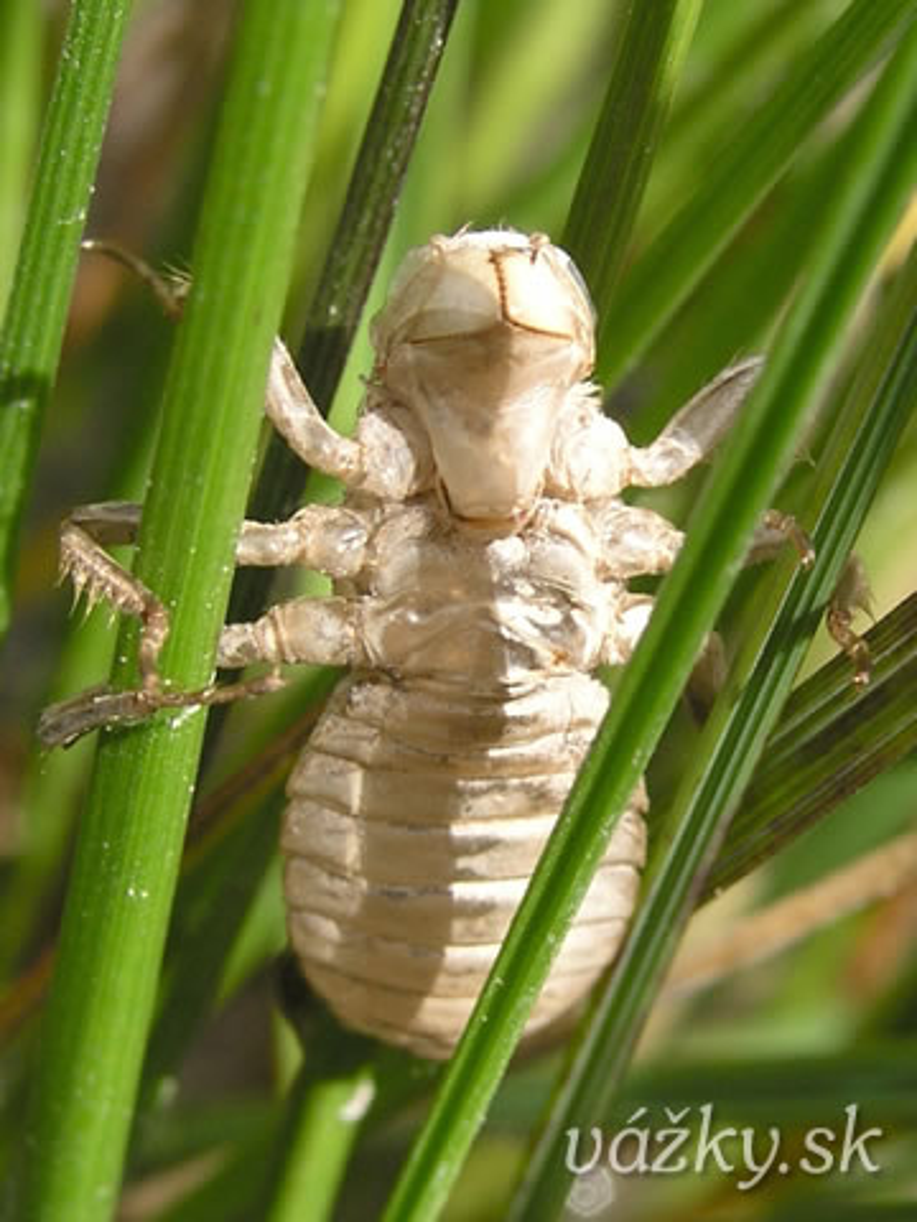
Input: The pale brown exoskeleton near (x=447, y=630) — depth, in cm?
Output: 6.7 cm
